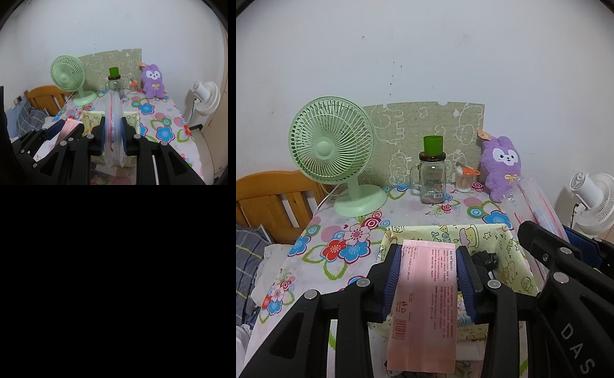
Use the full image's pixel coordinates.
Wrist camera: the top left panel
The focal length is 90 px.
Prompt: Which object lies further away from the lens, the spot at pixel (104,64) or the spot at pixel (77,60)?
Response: spot at pixel (104,64)

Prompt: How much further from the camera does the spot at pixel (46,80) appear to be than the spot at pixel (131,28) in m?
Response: 0.254

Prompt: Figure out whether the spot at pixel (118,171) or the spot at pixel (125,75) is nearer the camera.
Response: spot at pixel (118,171)

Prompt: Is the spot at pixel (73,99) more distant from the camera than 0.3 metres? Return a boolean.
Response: true

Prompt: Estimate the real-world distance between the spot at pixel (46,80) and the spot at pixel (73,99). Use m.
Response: 0.407

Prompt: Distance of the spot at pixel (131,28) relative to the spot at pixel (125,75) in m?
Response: 0.330

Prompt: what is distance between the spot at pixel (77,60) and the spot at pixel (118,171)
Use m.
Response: 0.478

